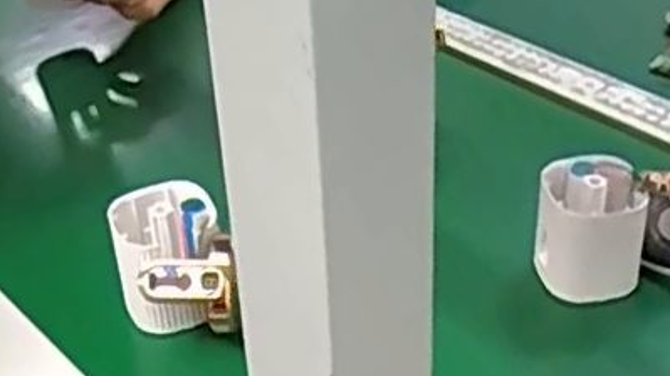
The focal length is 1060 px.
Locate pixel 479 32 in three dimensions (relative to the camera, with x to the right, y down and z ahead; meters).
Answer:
(0.121, -0.130, 0.883)

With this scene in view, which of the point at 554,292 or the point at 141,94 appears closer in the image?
the point at 554,292

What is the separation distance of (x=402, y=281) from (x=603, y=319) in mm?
361

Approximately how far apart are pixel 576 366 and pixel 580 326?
34 millimetres

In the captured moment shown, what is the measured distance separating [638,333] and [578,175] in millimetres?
93

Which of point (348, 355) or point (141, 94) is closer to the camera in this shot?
point (348, 355)

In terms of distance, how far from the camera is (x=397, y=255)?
0.863 ft

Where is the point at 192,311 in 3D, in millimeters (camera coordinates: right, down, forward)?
(-77, 67, 581)

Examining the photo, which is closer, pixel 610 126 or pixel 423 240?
pixel 423 240

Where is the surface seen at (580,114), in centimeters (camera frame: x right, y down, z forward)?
(18.3, -5.4, 78.8)

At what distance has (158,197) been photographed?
602mm

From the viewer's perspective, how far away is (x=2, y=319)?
61.0cm

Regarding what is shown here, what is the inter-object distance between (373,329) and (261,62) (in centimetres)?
7.3

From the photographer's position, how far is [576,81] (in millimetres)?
802

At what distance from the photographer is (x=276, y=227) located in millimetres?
293

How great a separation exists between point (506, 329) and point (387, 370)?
1.010 feet

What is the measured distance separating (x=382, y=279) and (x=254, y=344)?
67 mm

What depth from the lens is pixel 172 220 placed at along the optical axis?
0.59 m

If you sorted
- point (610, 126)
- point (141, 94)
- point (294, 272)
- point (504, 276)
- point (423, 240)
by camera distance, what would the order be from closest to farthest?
1. point (423, 240)
2. point (294, 272)
3. point (504, 276)
4. point (610, 126)
5. point (141, 94)

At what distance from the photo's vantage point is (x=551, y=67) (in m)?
0.82

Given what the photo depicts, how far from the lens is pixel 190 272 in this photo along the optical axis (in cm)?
56.1

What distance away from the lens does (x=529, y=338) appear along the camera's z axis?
1.901ft

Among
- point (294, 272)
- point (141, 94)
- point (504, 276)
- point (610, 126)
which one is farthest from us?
point (141, 94)
